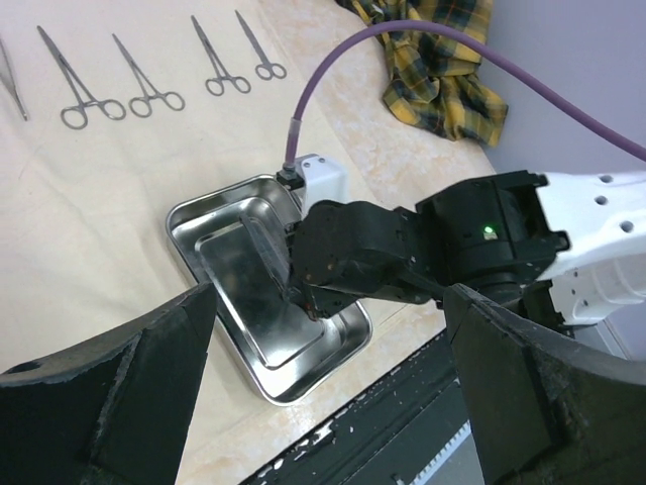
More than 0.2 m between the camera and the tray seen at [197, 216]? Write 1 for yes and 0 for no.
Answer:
1
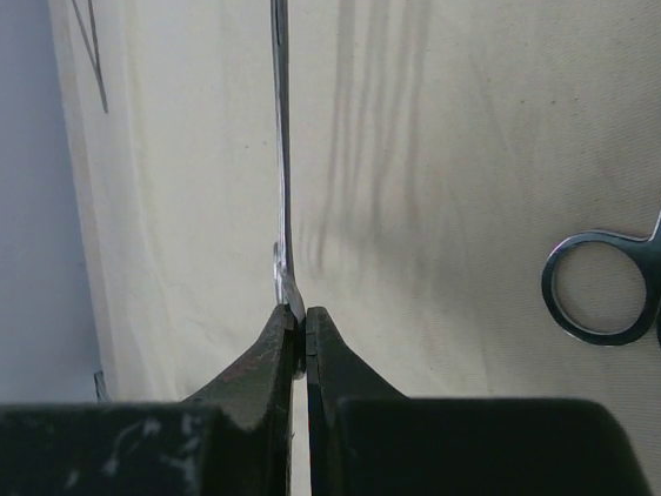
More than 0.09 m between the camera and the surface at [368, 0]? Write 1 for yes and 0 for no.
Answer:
1
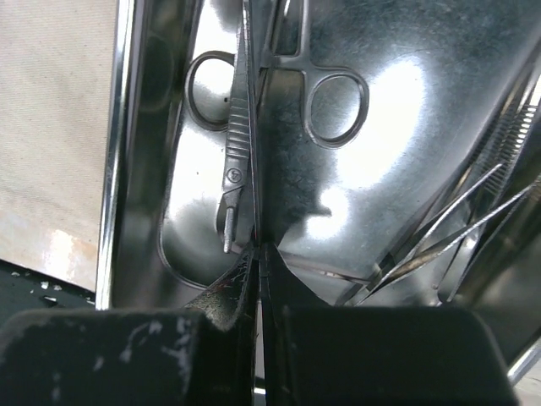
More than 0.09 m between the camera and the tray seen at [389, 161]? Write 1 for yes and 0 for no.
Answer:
1
